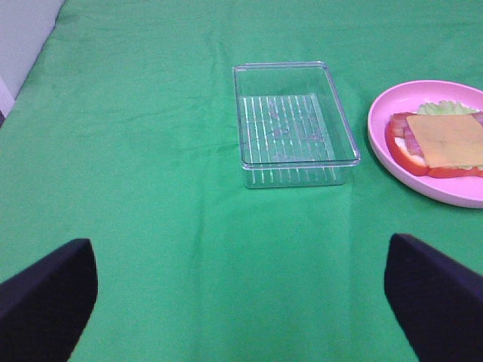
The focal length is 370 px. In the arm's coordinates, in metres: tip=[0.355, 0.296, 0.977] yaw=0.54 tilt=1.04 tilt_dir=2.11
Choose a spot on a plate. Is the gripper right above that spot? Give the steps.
Plate: at (460, 191)
Spot straight below the gripper: below the image
Gap right in the image ≈ 0.265 m
Gap up in the image ≈ 0.198 m
Image right, in the arm's axes = (cos(yaw), sin(yaw)) = (cos(0.54), sin(0.54)) = (0.858, 0.514)
Image up, in the arm's axes = (-sin(yaw), cos(yaw)) = (-0.514, 0.858)
Move = gap right × image right + gap up × image up = 0.265 × (0.858, 0.514) + 0.198 × (-0.514, 0.858) = (0.126, 0.306) m
Goal = tip + move = (0.355, 0.296) + (0.126, 0.306) = (0.481, 0.602) m
Length of the move = √(0.126² + 0.306²) = 0.331 m
Lined up (within 0.02 m)? 0.331 ≥ 0.02, so no
